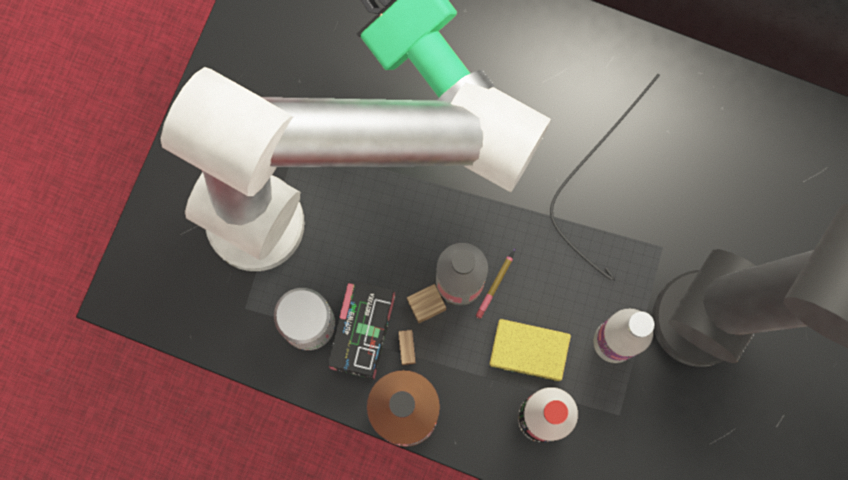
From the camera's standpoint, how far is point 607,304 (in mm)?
1865

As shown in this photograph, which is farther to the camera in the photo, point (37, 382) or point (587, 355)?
point (37, 382)

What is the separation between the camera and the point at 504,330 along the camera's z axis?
1833 mm

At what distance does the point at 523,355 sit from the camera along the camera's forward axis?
1.827 metres

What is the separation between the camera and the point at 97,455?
2646 mm

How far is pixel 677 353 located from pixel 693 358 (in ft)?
0.074

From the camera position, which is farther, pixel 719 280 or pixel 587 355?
pixel 587 355

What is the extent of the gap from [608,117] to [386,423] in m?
0.602

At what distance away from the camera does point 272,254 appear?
184.1 centimetres

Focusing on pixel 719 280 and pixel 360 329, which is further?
pixel 360 329

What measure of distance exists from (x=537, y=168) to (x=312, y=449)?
99.0 centimetres

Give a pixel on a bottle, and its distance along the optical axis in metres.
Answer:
(403, 408), 1.532 metres

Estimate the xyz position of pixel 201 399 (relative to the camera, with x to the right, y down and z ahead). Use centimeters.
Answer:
(-44.7, 32.0, 266.4)

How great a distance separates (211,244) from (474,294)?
0.376 metres

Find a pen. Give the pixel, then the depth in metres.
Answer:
[495, 285], 1.860 metres

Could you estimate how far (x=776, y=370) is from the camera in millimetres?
1850

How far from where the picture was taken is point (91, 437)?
265.2 centimetres

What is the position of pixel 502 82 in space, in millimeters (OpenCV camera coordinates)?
(114, -228, 1919)

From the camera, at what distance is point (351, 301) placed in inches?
70.46
